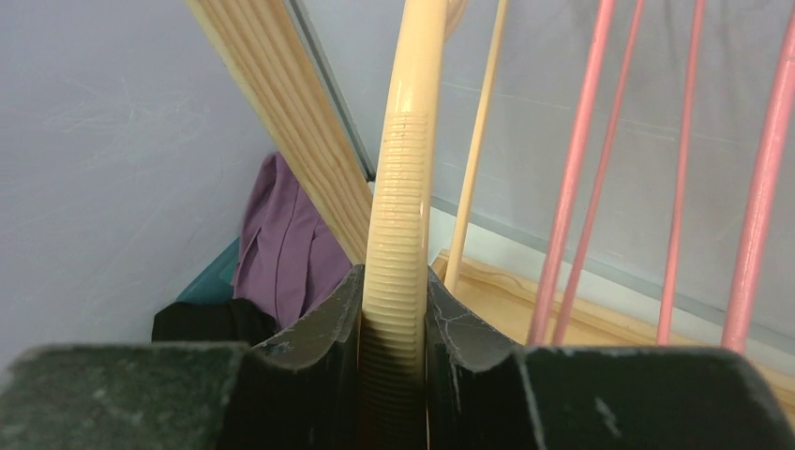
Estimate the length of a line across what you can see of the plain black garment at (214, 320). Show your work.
Real span ≈ 18.6 cm
Endpoints: (154, 318), (276, 323)
Span in the image = √((276 - 154)² + (323 - 318)²) = 122 px
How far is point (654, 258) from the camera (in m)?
0.50
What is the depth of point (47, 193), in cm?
44.6
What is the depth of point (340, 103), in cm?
68.3
